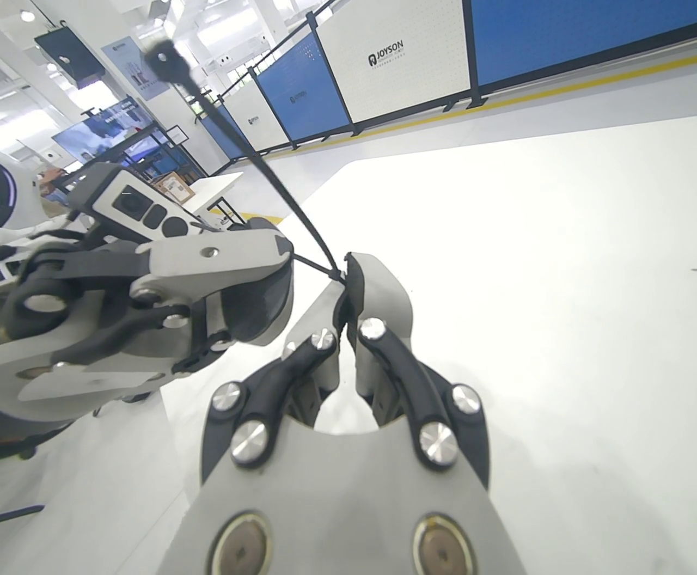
[request] Estimate the distance between the camera and the spot at x=570, y=89.
Options: 147.5 cm | 437.3 cm | 254.0 cm
[reply] 147.5 cm
[request] Tell me the distance from the viewpoint to the spot at x=216, y=42.
Options: 231.0 cm | 125.9 cm | 423.9 cm
[reply] 423.9 cm
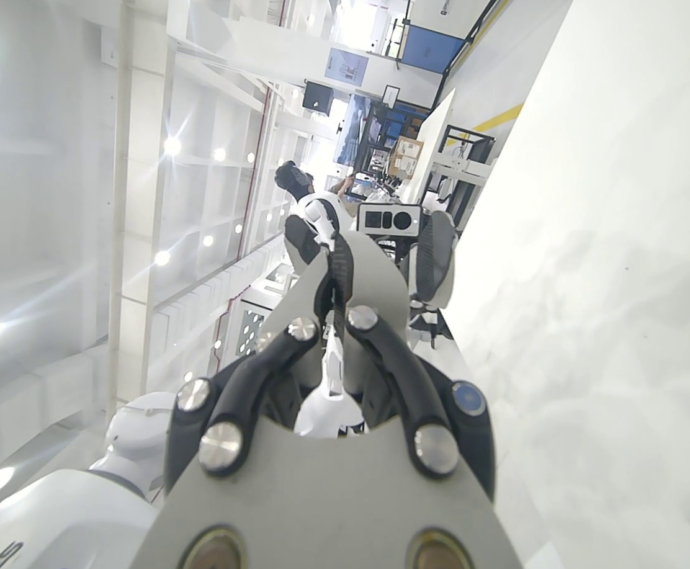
[request] Estimate the distance between the camera and the spot at x=602, y=34.
Options: 42.0 cm | 21.0 cm | 59.4 cm | 29.7 cm
[reply] 29.7 cm
[request] Tell me the distance from the viewpoint to the spot at x=209, y=135.
Options: 1016.9 cm | 501.9 cm
[reply] 501.9 cm
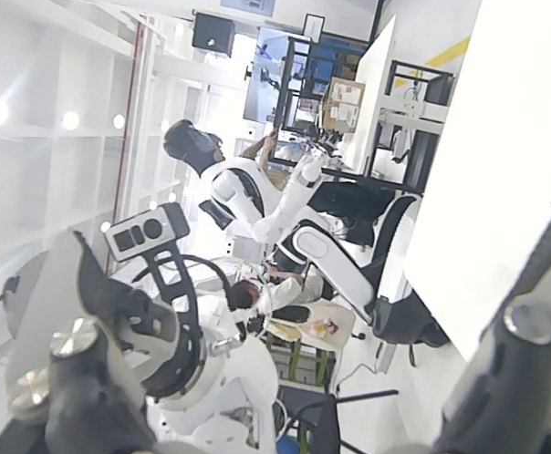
[request] Estimate the distance between the camera and the spot at x=373, y=191.
Options: 157.2 cm | 248.0 cm
[reply] 248.0 cm
[request] Tell me the distance from the viewpoint to the spot at x=16, y=2.
Options: 301.4 cm | 178.2 cm | 509.8 cm | 862.2 cm
[reply] 509.8 cm
